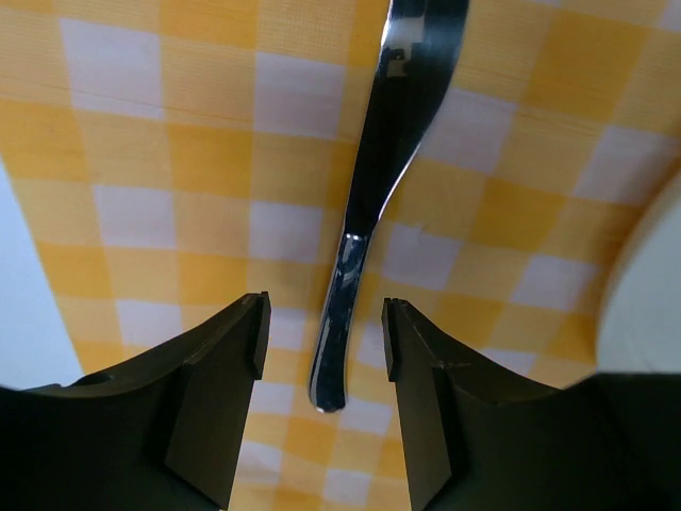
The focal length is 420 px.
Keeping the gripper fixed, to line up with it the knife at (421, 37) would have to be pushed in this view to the left.
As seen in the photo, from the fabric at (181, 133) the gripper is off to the right.
